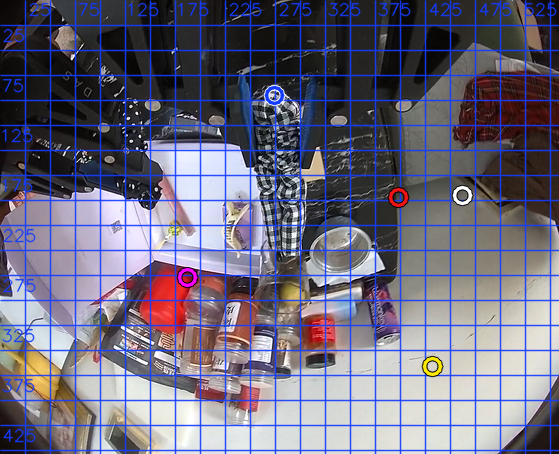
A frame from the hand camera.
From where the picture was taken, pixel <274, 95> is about 3.8 in away.
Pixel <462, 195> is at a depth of 22.2 in.
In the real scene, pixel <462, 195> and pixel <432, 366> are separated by 23.6 in, point to point.
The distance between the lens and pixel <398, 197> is 27.2 in.
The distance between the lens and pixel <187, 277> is 16.0 in.
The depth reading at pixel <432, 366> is 10.1 in.
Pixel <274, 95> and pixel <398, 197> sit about 28.8 in from each other.
